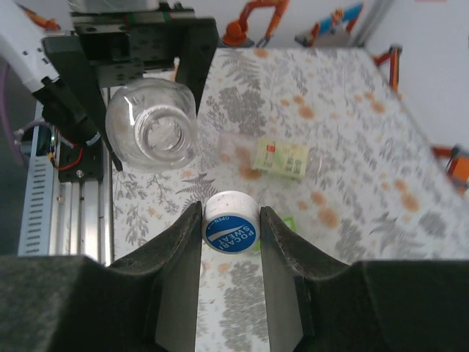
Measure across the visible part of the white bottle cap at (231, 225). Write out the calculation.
Real size: about 3.1 cm
Edge pixels: (231, 191), (231, 253)
Apparent size = 253 - 191 = 62 px
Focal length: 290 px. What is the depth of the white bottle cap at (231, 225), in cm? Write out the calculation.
Distance = focal length * real size / apparent size = 290 * 3.1 / 62 = 14.5 cm
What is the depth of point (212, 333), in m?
0.42
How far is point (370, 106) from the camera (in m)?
0.72
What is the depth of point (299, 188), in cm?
56.7
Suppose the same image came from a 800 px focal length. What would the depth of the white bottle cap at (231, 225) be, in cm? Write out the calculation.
Distance = focal length * real size / apparent size = 800 * 3.1 / 62 = 40.0 cm
